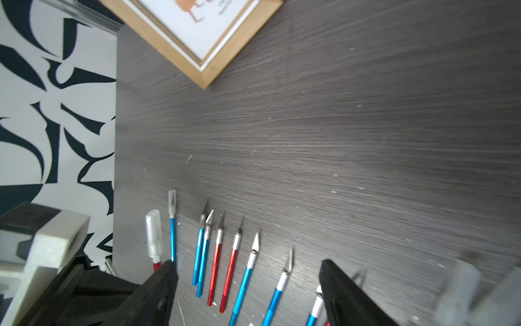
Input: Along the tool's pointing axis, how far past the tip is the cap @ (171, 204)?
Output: About 208 mm, forward only.
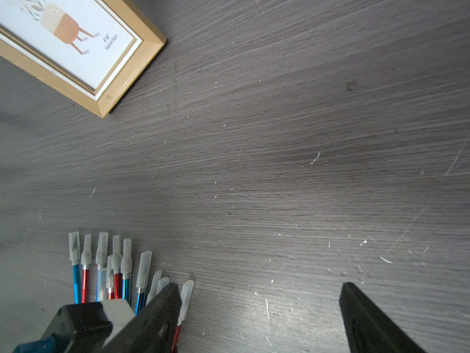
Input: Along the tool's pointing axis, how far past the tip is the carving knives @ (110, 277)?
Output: About 118 mm, forward only.
